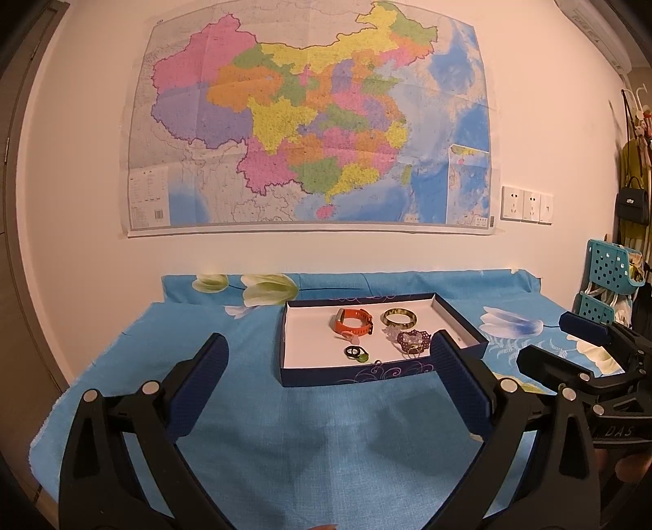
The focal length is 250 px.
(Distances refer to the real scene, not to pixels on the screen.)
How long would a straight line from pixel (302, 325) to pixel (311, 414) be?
18.8 centimetres
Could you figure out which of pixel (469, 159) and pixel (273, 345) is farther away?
pixel (469, 159)
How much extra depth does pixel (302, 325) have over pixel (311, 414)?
17.6 centimetres
